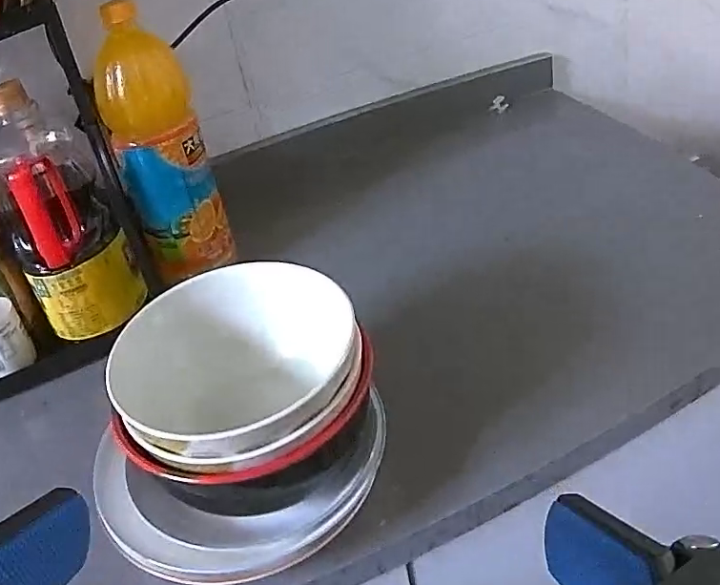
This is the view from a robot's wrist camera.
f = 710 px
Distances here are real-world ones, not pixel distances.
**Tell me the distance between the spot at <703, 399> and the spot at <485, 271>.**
Roughly 0.227 m.

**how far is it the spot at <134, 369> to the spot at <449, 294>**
Roughly 0.293 m.

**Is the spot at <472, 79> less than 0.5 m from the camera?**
No.

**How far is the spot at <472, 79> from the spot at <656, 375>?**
Roughly 0.507 m.

